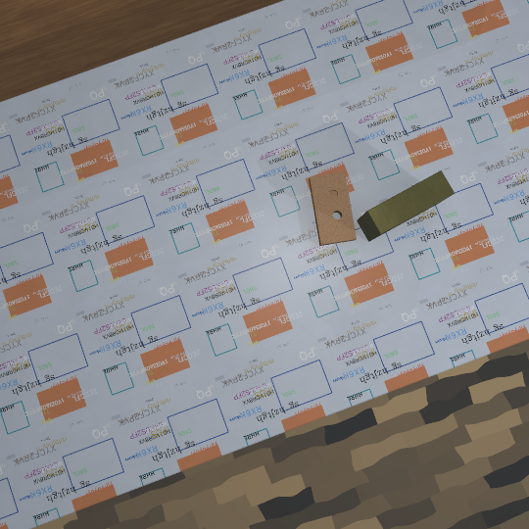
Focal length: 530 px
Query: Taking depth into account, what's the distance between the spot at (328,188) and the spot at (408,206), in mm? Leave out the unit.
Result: 140
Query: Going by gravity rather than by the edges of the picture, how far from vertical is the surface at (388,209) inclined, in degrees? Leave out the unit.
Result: 90
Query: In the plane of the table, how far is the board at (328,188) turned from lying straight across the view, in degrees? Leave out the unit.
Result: 81
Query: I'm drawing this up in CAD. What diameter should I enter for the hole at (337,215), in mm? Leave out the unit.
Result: 15
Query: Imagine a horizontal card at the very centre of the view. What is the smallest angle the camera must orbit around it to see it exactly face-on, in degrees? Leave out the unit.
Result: 5
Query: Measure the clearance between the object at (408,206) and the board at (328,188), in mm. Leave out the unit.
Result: 9
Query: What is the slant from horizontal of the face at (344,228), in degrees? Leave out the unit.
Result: 0
